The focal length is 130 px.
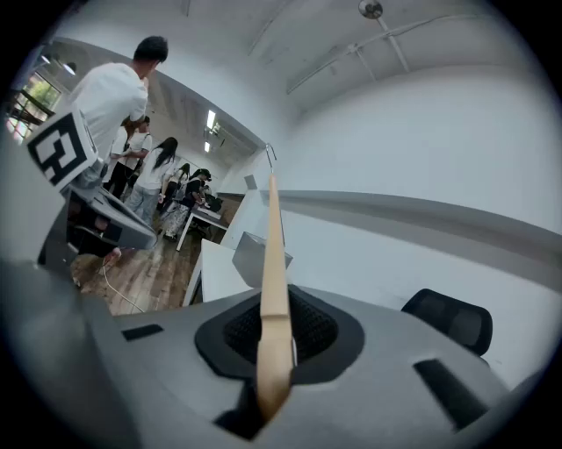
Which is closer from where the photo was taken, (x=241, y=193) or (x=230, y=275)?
(x=230, y=275)

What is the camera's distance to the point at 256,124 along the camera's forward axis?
158.1cm

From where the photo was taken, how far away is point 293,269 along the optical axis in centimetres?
93.9

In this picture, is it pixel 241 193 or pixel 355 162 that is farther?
pixel 241 193

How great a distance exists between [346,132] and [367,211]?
0.694 meters

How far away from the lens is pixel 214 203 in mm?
3349

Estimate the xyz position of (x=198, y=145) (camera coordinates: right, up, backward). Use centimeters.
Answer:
(-417.9, 375.8, -533.2)

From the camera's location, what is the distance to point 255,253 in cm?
71.6

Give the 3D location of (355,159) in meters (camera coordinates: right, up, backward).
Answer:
(0.464, 0.394, -0.732)

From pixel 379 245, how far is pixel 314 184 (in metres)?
0.583

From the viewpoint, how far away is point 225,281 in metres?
0.592

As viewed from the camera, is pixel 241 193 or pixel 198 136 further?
pixel 198 136

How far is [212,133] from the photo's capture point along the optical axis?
10.978 ft

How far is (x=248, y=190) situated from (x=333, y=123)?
1513 millimetres

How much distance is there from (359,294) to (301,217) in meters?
0.720

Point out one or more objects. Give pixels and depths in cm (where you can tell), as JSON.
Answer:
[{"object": "hanger", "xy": [274, 298]}, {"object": "container", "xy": [255, 254], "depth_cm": 71.5}]

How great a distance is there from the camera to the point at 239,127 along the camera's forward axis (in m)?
1.569

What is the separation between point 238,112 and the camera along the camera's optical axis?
1412 millimetres
